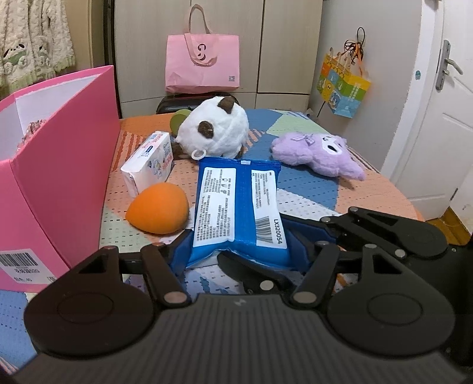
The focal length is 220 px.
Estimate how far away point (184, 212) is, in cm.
16.9
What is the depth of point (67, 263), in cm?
9.2
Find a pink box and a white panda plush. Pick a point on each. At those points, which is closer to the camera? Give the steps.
Pink box: pixel (53, 182), depth ≈ 8.9 cm
White panda plush: pixel (215, 128), depth ≈ 22.3 cm
Comparison: 8.9 < 22.3
Answer: pink box
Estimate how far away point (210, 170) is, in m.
0.201
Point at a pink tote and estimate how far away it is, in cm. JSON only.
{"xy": [202, 63], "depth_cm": 81.9}
